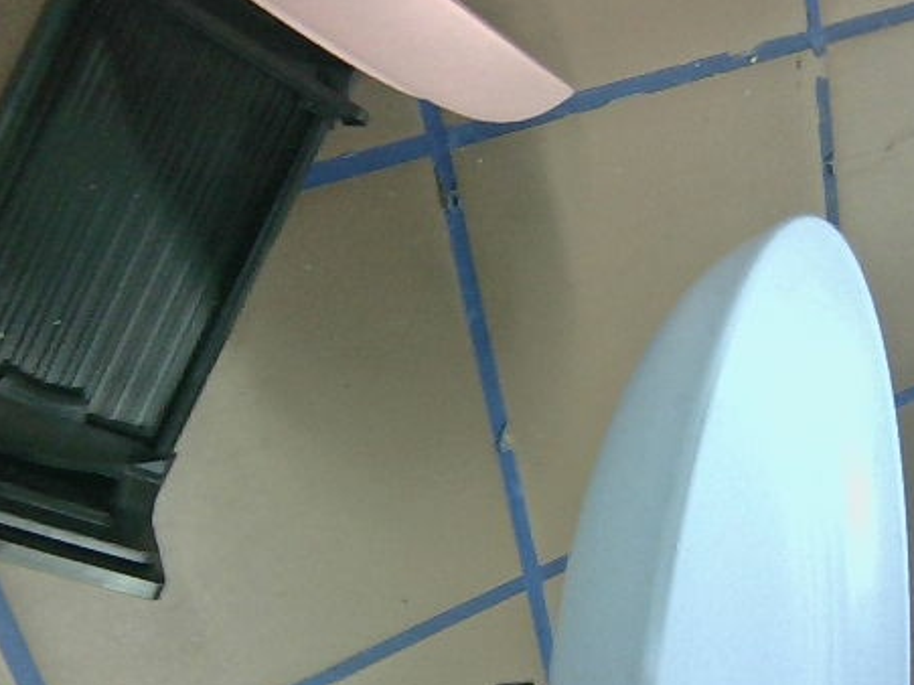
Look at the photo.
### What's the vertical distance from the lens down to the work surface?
It's 423 mm up.

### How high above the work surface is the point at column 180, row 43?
It's 26 mm up.

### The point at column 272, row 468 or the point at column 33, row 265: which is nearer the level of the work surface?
The point at column 272, row 468 is lower.

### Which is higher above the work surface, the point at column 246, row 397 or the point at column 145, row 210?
It's the point at column 145, row 210.

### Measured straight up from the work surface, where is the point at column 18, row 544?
Its height is 67 mm.

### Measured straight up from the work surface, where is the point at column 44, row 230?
It's 24 mm up.

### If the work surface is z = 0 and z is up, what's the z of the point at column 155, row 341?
It's 21 mm up.

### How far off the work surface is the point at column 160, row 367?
Its height is 21 mm.

